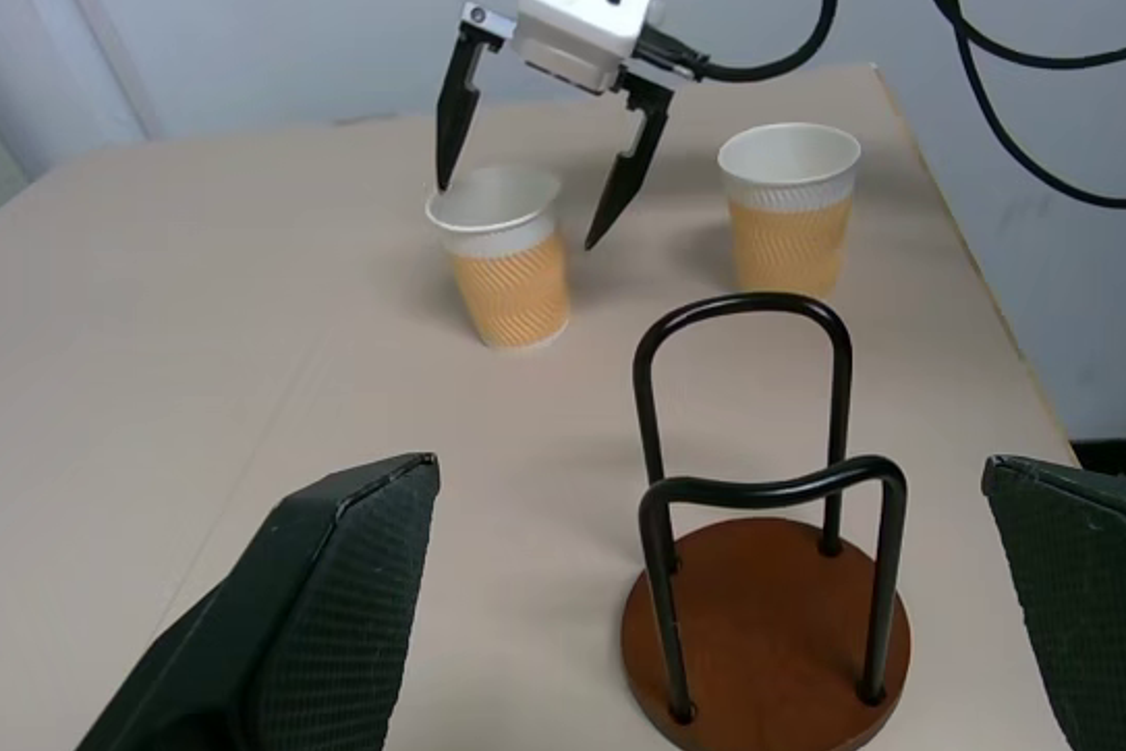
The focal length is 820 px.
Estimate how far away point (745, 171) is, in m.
0.438
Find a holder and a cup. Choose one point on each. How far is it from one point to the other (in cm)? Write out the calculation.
Holder: pixel (782, 685), depth ≈ 27.1 cm
Cup: pixel (797, 216), depth ≈ 40.5 cm
Gap in the image plane ≈ 19.2 cm
Depth gap = 40.5 - 27.1 = 13.4 cm
Total distance = √(gap in the image plane² + depth gap²) = √(19.2² + 13.4²) = 23.4 cm
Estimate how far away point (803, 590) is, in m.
0.298
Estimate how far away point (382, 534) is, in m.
0.083
